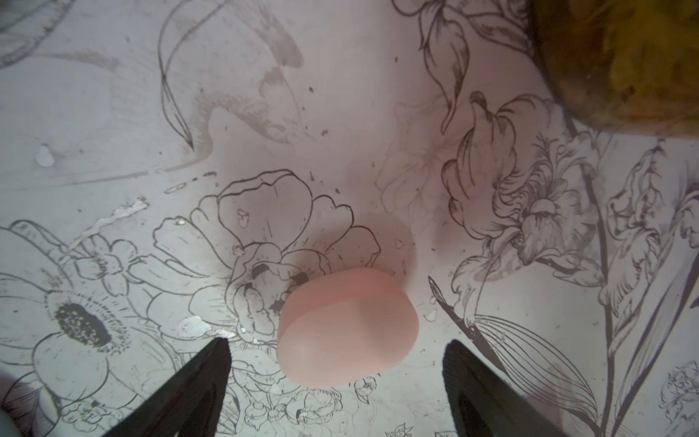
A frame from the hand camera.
Comparing how far the spot at pixel (343, 314) and the spot at pixel (151, 364) are from the camera, the farther is the spot at pixel (151, 364).
Comparing how far the pink rounded headset case near (346, 326) and the spot at pixel (499, 404) are from the camera, the farther is the pink rounded headset case near (346, 326).
Comparing how far the spot at pixel (201, 38) and the spot at pixel (90, 351) are from the camera, the farther is the spot at pixel (90, 351).
The estimated depth of the spot at pixel (472, 26) from the camera is 3.7 inches.
The spot at pixel (187, 137) is at a depth of 3.5 inches.
From the spot at pixel (151, 364) to the pink rounded headset case near (346, 326) it is 3.8 inches.
Taking depth into account, the spot at pixel (187, 137) and the spot at pixel (90, 351) are 4.0 inches apart.
